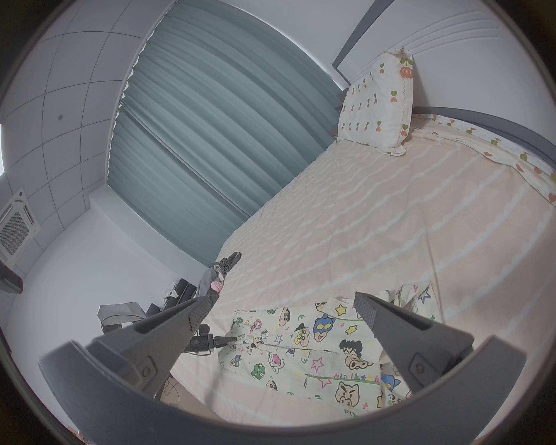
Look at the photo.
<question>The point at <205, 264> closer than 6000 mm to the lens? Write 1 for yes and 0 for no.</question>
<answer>1</answer>
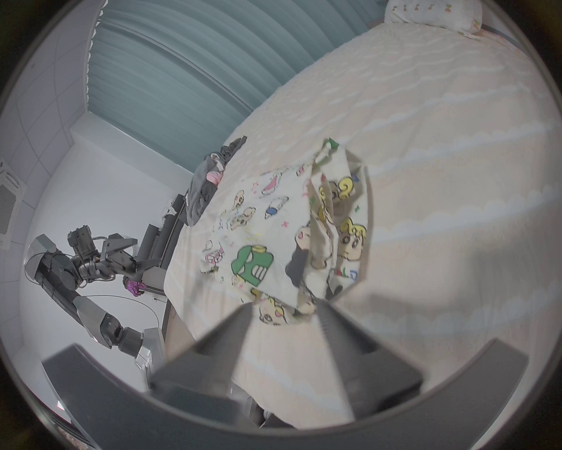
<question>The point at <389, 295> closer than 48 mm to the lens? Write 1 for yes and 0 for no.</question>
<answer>0</answer>
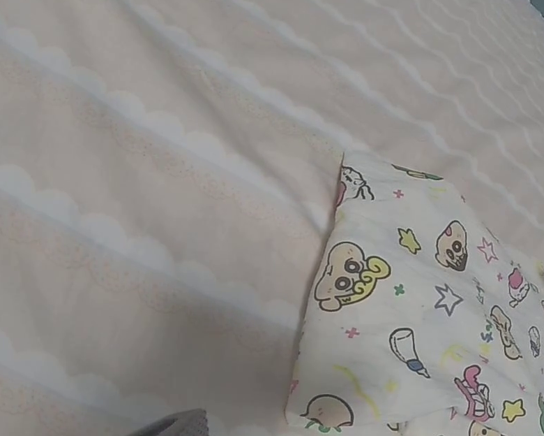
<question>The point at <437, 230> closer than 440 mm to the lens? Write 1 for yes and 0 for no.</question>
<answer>1</answer>
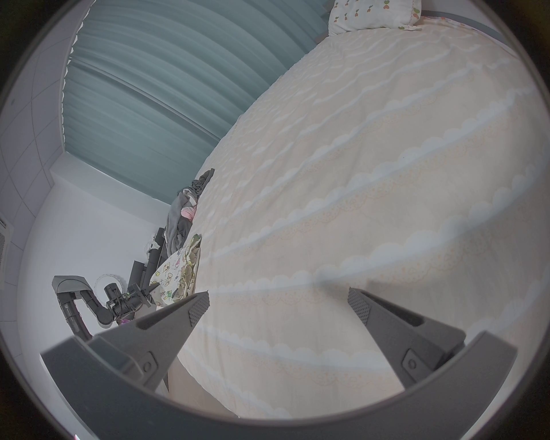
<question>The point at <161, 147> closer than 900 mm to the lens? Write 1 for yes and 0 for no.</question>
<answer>0</answer>
